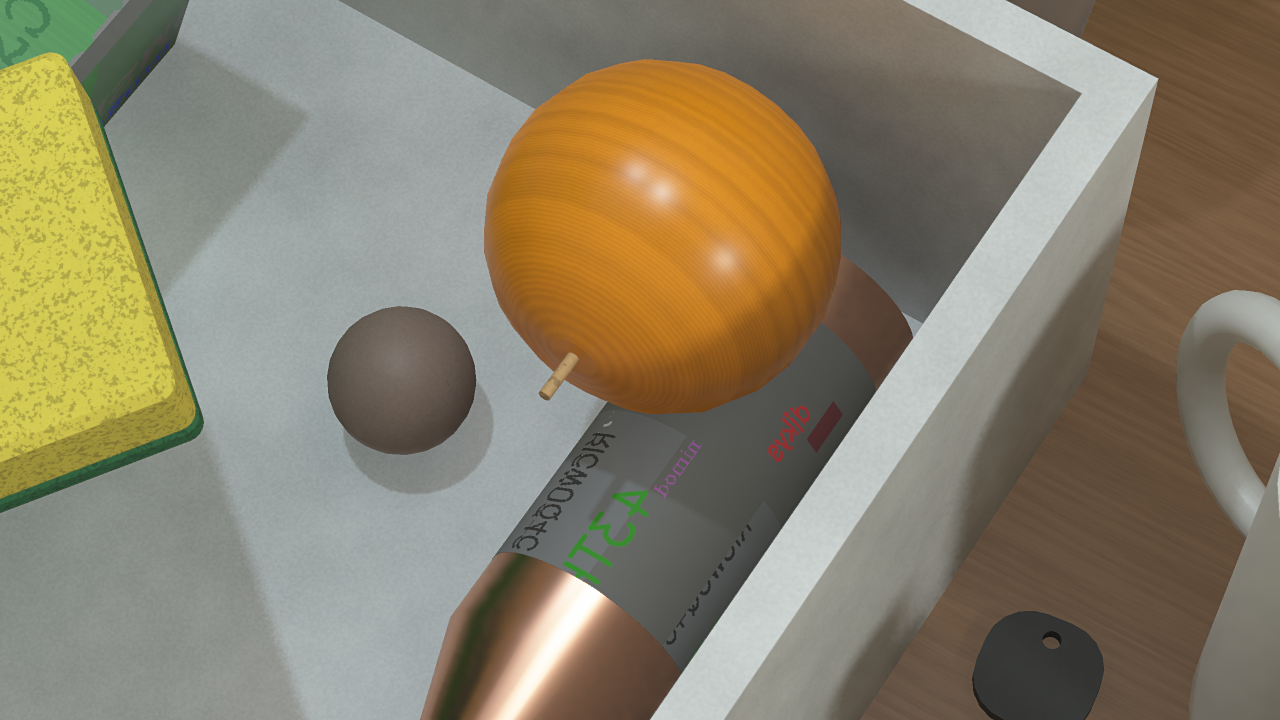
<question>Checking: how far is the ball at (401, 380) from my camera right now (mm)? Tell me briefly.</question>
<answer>That's 610 mm.</answer>
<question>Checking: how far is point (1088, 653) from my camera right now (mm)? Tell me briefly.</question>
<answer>That's 609 mm.</answer>
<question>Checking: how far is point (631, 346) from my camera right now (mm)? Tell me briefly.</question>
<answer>That's 542 mm.</answer>
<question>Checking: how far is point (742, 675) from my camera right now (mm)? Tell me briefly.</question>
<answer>That's 485 mm.</answer>
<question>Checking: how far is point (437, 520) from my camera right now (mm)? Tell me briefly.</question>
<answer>That's 628 mm.</answer>
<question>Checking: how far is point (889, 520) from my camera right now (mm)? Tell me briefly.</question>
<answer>That's 522 mm.</answer>
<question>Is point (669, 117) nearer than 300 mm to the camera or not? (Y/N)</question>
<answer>N</answer>
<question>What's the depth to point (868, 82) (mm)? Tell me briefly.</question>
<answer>576 mm or so.</answer>
